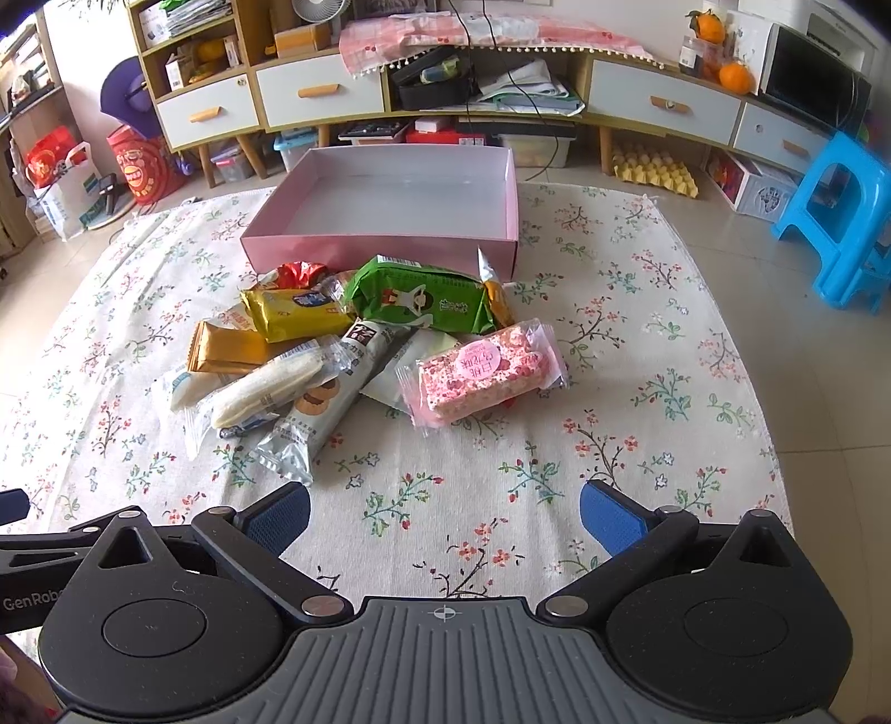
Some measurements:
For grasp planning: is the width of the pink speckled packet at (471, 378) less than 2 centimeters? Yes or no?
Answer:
no
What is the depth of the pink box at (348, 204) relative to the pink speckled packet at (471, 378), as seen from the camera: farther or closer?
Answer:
farther
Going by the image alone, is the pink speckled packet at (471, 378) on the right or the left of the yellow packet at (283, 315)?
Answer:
right
